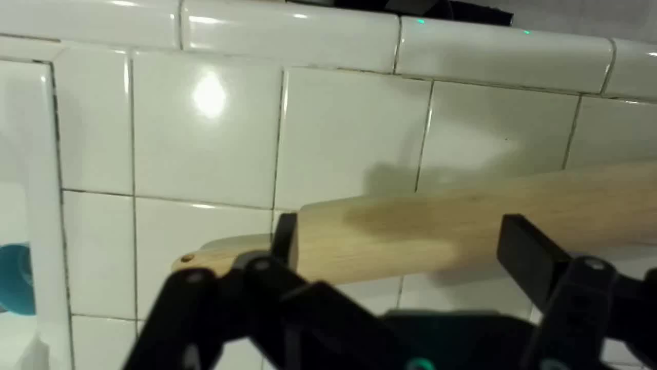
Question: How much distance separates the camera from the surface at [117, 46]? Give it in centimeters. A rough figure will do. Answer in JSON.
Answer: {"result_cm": 28}

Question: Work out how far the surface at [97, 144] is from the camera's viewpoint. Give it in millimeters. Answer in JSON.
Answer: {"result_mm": 293}

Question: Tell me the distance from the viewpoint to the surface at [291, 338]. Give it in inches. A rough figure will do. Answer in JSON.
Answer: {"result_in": 4}

